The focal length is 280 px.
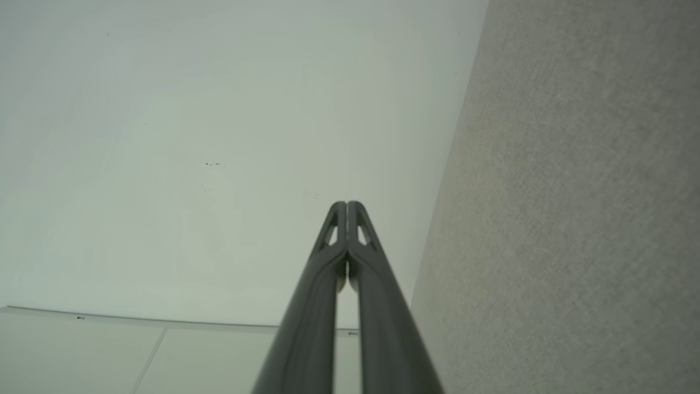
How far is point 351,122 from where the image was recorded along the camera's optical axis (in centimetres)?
57.7

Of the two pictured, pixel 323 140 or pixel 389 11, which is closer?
pixel 389 11

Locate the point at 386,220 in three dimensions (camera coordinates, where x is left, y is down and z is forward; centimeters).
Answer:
(-9.6, 6.1, 73.3)

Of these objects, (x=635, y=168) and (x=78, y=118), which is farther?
(x=78, y=118)

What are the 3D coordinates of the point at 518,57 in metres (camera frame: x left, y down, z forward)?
(-0.137, -0.114, 0.220)

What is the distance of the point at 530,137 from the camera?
0.203 meters

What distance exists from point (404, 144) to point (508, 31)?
1.213 ft

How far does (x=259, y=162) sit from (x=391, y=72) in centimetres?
35.3

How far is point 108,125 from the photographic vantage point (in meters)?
0.594

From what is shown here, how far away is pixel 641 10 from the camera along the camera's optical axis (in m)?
0.123

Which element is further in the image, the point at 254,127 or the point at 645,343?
the point at 254,127

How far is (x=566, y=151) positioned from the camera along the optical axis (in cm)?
17.1

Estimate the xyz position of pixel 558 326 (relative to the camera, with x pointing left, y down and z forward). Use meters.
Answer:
(-0.136, 0.085, 0.177)

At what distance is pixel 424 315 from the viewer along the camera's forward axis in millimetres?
479

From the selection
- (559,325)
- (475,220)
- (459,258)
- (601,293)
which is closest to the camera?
(601,293)

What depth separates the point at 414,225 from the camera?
737mm

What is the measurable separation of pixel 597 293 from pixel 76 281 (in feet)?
4.106

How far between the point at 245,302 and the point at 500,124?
85.3 cm

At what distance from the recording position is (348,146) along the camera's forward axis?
0.611 meters

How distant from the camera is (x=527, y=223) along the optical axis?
0.206 metres

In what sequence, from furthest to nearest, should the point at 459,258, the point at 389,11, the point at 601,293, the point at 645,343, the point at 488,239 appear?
the point at 389,11
the point at 459,258
the point at 488,239
the point at 601,293
the point at 645,343

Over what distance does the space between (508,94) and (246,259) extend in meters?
0.722

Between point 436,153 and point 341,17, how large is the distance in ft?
1.086
